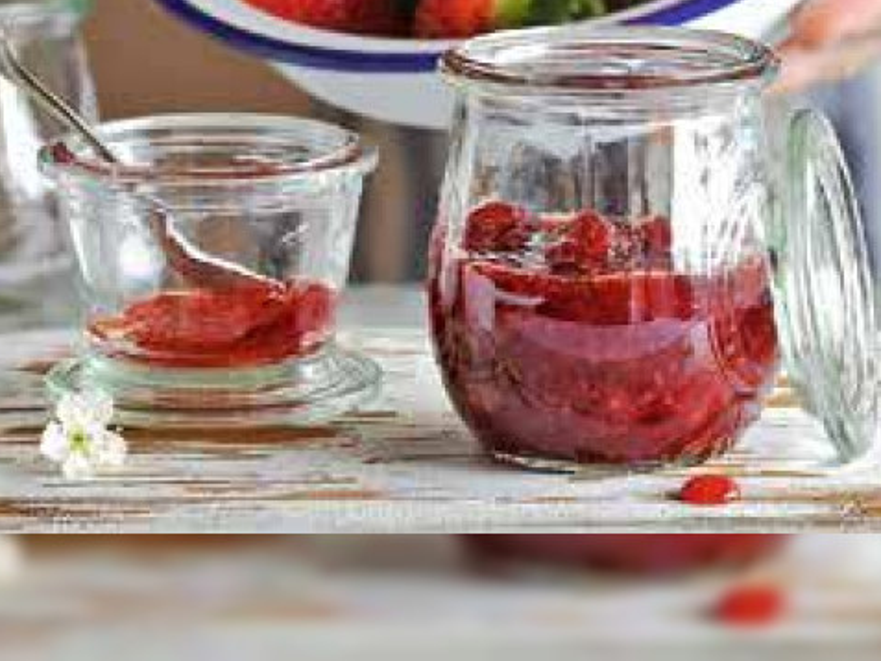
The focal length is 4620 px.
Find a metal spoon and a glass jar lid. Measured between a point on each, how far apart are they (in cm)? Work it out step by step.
Metal spoon: at (63, 113), depth ≈ 104.1 cm
Glass jar lid: at (828, 288), depth ≈ 95.8 cm
Offset across the image ≈ 17.1 cm
Depth offset = 104.1 − 95.8 = 8.3 cm
Total distance = √(offset across the image² + depth offset²) = √(17.1² + 8.3²) = 19.0 cm
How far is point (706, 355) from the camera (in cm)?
95.1
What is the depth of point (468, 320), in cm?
95.7
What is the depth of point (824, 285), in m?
0.957
